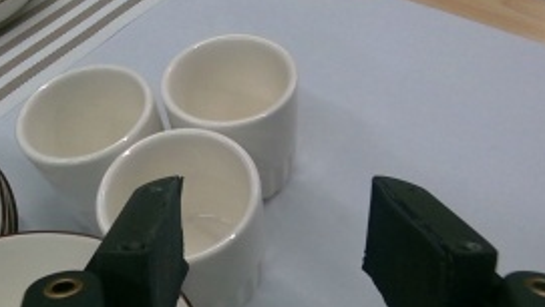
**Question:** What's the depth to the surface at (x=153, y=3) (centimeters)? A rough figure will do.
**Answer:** About 37 centimeters

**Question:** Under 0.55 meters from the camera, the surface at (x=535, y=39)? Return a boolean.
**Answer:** True

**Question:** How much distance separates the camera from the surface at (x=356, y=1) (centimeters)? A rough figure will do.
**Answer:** About 36 centimeters

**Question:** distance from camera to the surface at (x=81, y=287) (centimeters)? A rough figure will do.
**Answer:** About 7 centimeters

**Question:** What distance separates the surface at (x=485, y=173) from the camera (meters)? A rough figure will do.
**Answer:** About 0.25 meters

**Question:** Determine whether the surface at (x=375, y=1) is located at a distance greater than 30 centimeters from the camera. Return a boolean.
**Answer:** True

